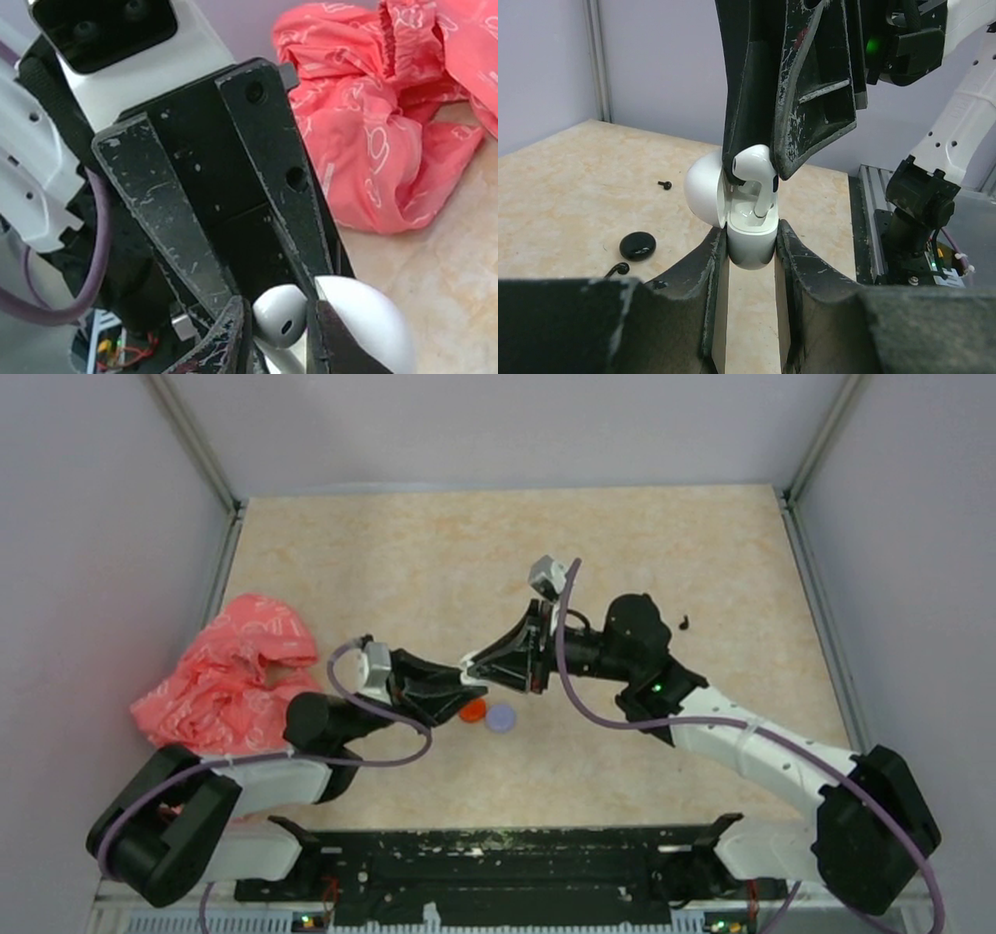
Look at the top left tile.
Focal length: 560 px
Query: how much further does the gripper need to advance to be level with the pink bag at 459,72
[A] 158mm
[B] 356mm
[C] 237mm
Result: B
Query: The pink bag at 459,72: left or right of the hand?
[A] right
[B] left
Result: A
